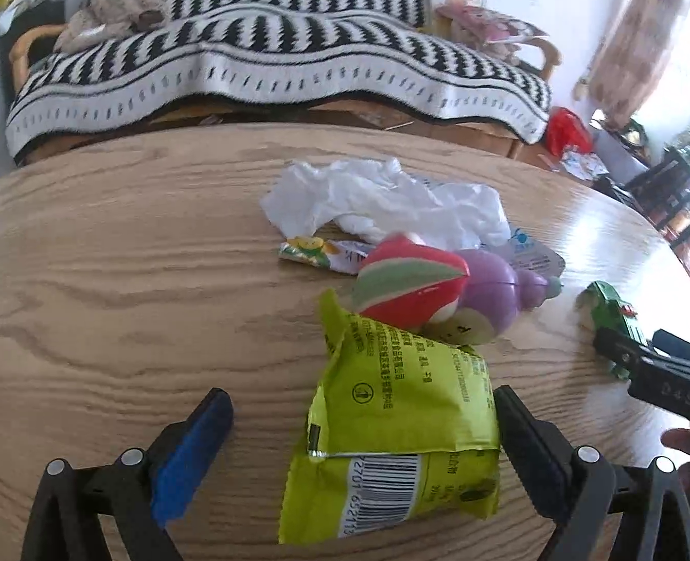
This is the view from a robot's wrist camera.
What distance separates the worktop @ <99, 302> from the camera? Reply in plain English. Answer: Somewhere near 13.2 centimetres.
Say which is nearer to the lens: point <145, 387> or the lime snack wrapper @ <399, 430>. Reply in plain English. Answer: The lime snack wrapper @ <399, 430> is closest.
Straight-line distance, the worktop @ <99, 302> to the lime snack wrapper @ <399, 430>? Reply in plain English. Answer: Approximately 15.9 centimetres.
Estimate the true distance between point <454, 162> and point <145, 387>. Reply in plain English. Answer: About 29.0 centimetres.
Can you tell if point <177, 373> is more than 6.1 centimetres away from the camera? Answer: yep
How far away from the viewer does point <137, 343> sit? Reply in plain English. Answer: 12.4 centimetres.
